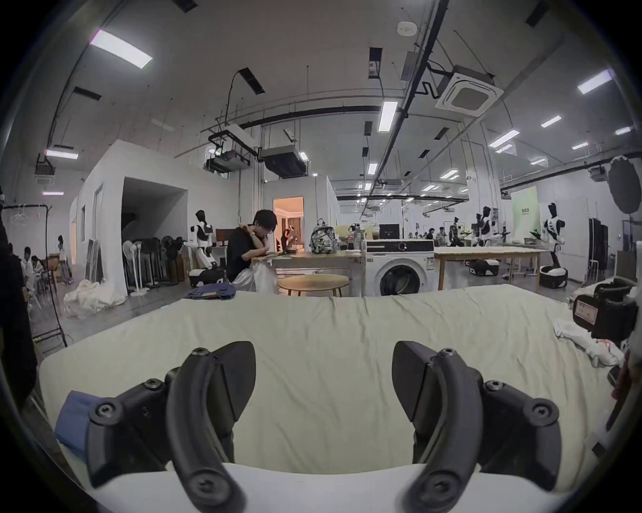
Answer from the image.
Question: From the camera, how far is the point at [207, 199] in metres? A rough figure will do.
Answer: The distance between the lens and the point at [207, 199] is 4.7 m.

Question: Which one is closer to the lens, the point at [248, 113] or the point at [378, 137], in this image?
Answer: Measured from the camera, the closer of the point at [248, 113] and the point at [378, 137] is the point at [248, 113].

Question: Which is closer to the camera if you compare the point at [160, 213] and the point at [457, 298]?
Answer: Looking at the point at [160, 213] and the point at [457, 298], what sits nearer the lens is the point at [457, 298].

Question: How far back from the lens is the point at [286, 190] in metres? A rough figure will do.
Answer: The distance between the lens and the point at [286, 190] is 6.5 m.

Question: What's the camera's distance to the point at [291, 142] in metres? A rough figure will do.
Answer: From where the picture was taken, the point at [291, 142] is about 7.0 m away.

